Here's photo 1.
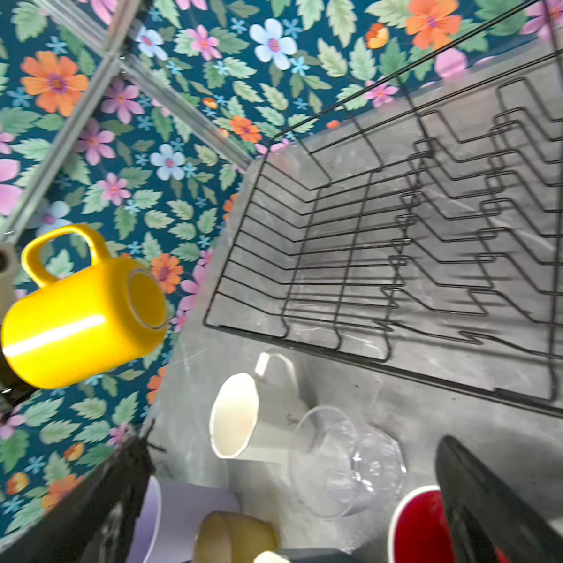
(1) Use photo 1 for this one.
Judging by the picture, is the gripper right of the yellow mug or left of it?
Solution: Right
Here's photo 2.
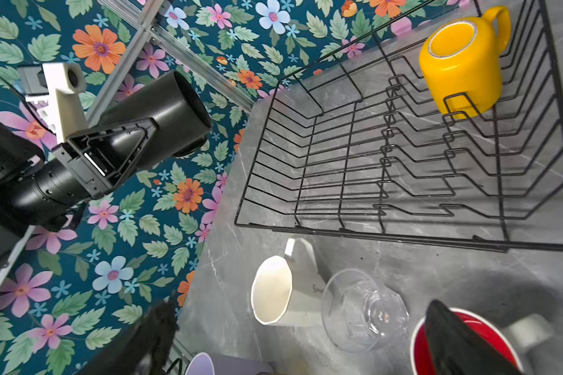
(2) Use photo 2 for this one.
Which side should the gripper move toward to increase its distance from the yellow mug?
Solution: Left
